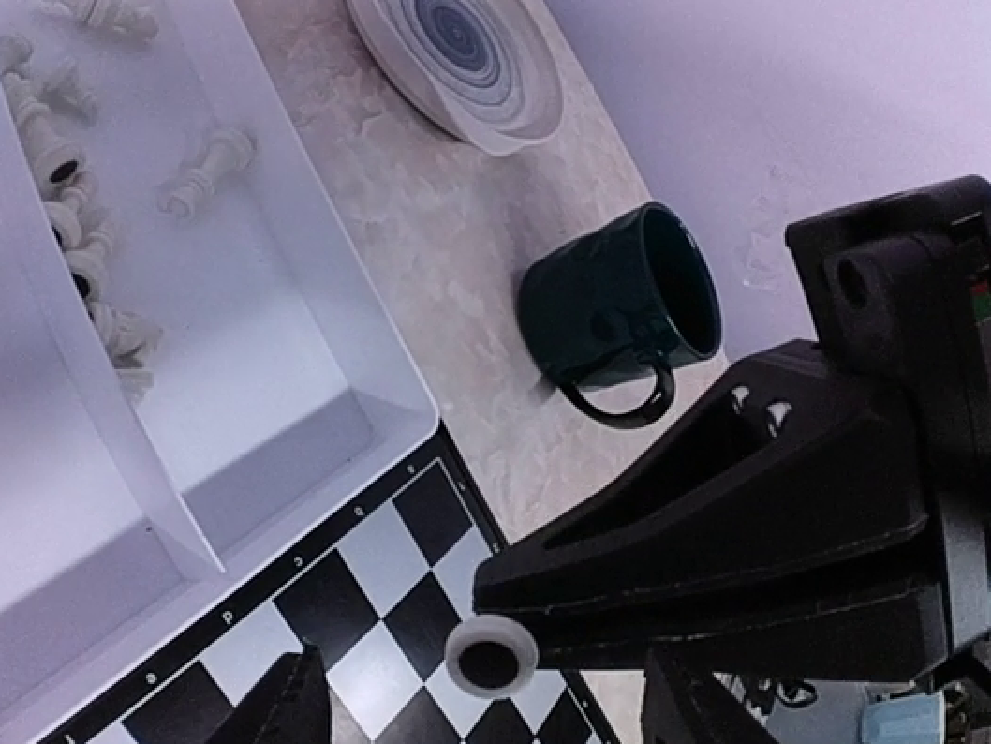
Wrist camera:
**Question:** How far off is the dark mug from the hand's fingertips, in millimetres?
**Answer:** Approximately 248 mm.

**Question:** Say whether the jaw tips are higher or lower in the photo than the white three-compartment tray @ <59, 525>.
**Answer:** The jaw tips are lower in the photo.

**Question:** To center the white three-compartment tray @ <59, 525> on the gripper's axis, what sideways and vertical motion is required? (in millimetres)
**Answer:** The alignment correction needed for the white three-compartment tray @ <59, 525> in the gripper's frame is 123 mm to the left and 30 mm down.

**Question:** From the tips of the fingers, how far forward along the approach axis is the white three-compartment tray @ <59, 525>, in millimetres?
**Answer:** 63 mm along the approach axis.

